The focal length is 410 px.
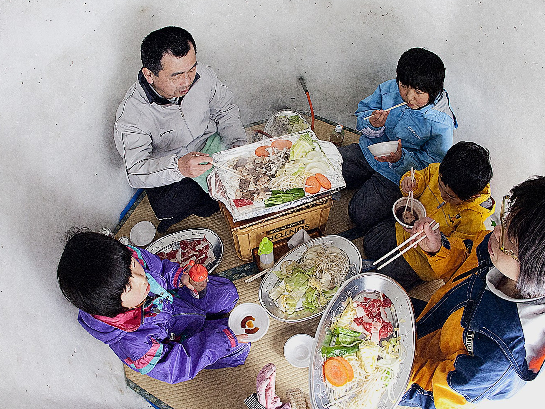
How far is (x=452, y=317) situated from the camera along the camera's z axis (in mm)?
2062

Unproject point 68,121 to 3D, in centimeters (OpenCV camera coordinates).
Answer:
(-120, -49, 241)

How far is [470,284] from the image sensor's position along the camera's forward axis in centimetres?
204

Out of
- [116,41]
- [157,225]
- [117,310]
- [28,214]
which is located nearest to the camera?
[117,310]

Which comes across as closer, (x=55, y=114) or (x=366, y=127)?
(x=55, y=114)

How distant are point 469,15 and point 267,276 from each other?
2455mm

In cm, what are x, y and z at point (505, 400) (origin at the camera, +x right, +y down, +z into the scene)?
(136, 114, 240)

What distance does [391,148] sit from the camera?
9.02 ft

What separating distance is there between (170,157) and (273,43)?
1557 mm

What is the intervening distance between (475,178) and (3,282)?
242 cm

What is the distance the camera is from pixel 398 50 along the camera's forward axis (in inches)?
135

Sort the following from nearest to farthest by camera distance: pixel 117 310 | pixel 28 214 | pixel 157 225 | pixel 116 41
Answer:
pixel 117 310 < pixel 28 214 < pixel 116 41 < pixel 157 225

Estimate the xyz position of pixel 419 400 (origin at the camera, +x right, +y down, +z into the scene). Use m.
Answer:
(0.76, 1.02, 2.13)

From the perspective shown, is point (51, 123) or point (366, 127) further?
point (366, 127)

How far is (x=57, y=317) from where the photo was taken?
221 centimetres

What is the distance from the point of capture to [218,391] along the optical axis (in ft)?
8.37

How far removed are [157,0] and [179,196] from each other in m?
1.32

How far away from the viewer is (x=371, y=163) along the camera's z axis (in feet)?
9.87

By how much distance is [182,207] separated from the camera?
294cm

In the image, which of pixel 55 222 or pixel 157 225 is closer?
pixel 55 222

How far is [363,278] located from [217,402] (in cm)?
118

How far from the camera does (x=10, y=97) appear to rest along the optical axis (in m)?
2.00

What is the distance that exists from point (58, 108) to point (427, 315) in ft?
7.83
